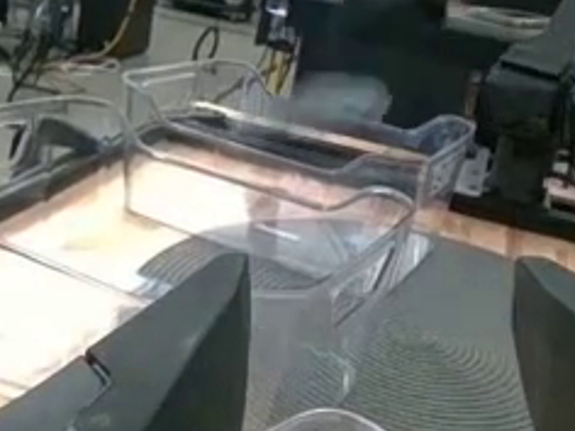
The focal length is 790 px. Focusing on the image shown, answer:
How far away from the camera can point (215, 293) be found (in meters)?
0.092

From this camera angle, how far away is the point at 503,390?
0.371 m

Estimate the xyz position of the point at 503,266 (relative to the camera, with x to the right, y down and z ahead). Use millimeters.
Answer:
(131, 30, 479)

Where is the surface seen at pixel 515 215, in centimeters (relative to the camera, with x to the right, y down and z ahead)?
(16.9, -0.1, 58.3)

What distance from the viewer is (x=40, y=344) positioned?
14.12 inches

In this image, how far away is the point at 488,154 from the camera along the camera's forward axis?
625 mm

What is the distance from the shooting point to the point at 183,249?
0.439 meters

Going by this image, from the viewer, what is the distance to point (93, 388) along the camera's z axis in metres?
0.070

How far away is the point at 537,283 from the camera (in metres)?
0.097

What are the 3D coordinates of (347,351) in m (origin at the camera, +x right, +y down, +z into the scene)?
(0.028, 0.063, 0.373)

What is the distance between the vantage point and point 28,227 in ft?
1.451

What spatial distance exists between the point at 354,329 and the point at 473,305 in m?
0.080

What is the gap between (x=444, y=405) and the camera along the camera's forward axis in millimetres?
357

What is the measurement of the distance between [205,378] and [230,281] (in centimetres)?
1.8
